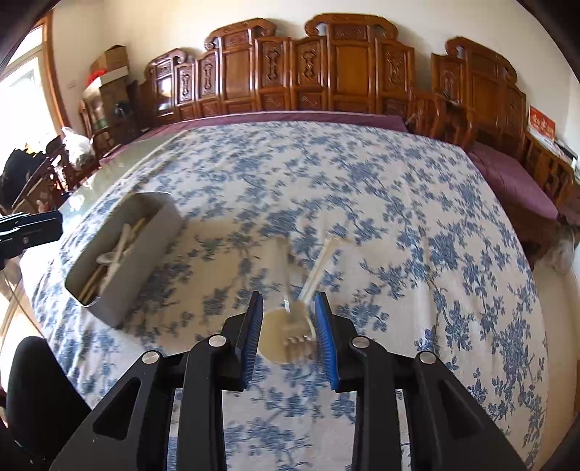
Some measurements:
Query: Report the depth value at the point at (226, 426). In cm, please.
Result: Approx. 14.2 cm.
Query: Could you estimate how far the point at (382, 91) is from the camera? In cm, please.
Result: Approx. 92.3 cm.
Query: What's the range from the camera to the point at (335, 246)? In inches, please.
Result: Approx. 10.7 in.
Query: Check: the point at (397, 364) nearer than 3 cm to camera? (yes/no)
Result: No.
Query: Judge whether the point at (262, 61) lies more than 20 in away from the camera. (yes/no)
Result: Yes.
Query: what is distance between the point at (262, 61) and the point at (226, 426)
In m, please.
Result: Approx. 1.549 m.
